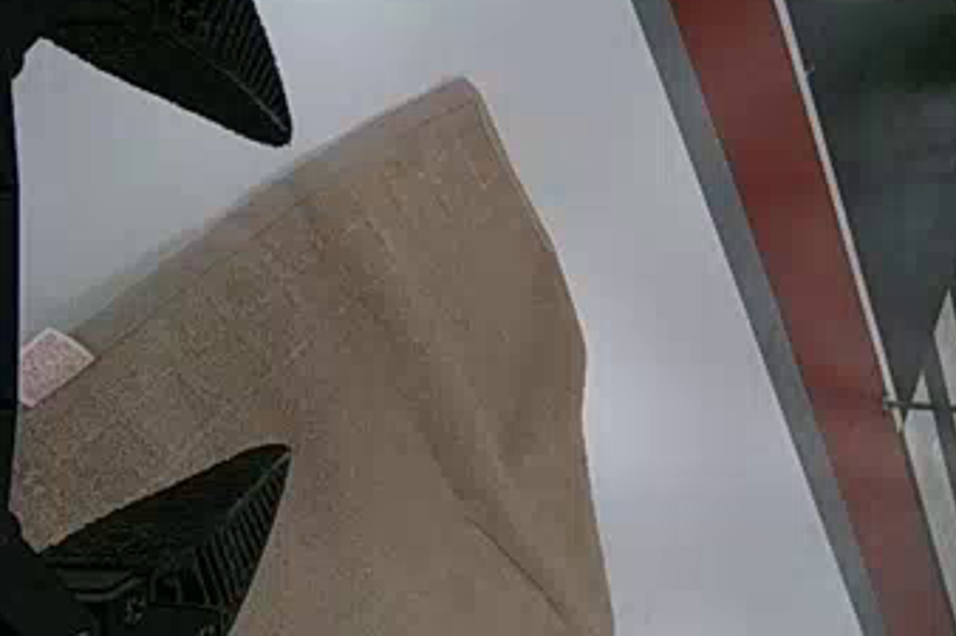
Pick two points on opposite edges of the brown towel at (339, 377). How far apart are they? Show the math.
Real span ≈ 31.8 cm
Endpoints: (39, 408), (585, 353)
Span in pixels = √((585 - 39)² + (408 - 353)²) = 549 px
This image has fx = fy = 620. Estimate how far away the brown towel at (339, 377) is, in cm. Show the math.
Depth = focal length · real span / span in pixels = 620 · 31.8 / 549 = 35.9 cm
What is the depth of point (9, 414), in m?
0.099
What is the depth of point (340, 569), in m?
0.321
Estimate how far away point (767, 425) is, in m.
0.656
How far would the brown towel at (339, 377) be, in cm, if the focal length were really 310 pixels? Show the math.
Depth = focal length · real span / span in pixels = 310 · 31.8 / 549 = 18.0 cm
